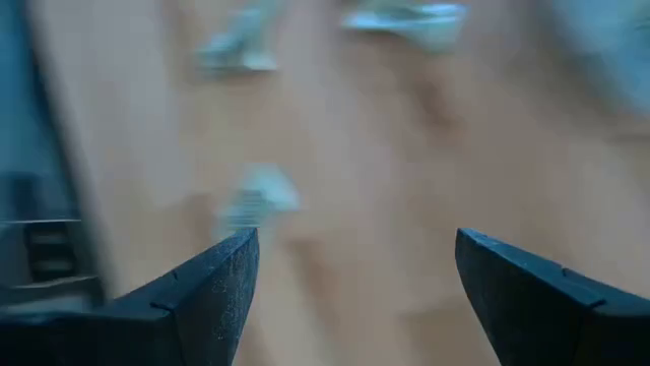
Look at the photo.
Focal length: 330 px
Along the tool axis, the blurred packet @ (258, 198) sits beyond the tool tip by 9.6 cm.
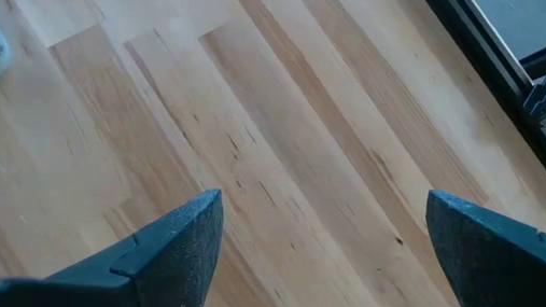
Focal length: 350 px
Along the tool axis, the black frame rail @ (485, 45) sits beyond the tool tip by 19.8 cm.
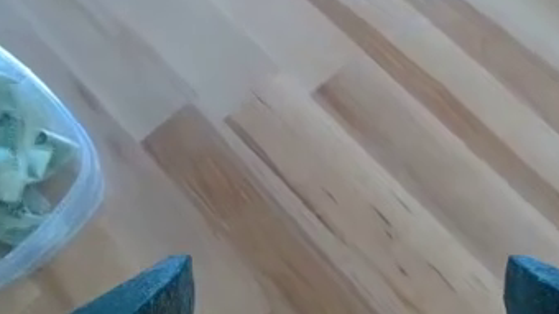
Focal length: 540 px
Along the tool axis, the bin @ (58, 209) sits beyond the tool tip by 16.1 cm.
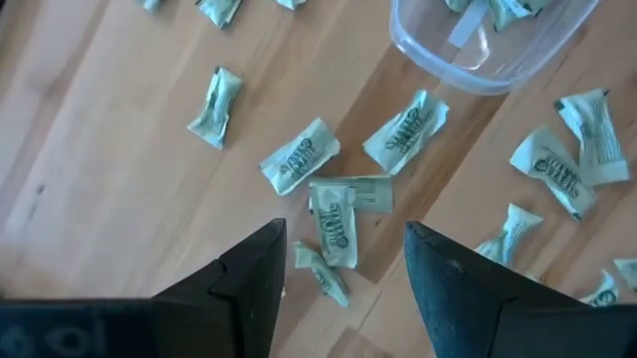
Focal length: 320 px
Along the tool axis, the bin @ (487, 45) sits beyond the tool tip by 14.3 cm.
